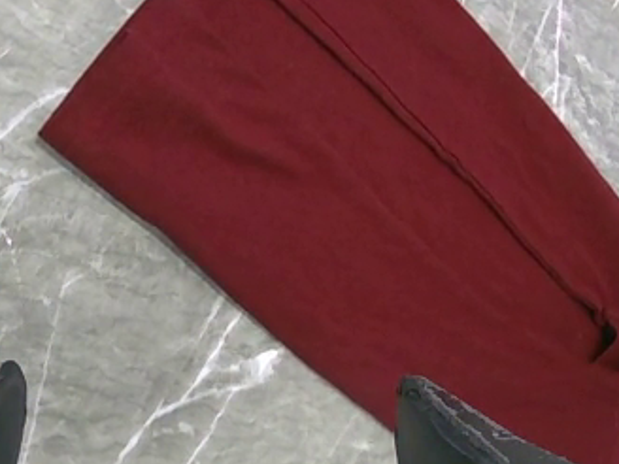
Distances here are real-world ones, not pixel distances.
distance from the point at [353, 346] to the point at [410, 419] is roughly 10.9 in
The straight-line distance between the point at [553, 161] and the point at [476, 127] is 2.9 in.
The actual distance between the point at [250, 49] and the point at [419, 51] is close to 4.9 in.
